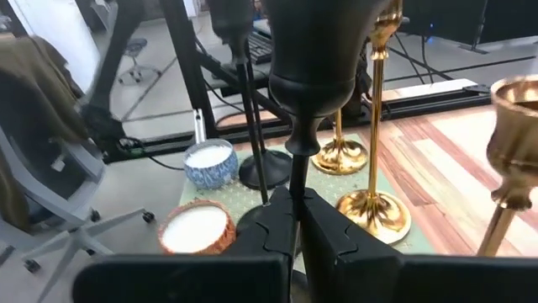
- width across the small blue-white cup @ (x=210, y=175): 5.9 cm.
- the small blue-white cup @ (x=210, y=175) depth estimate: 29.8 cm.
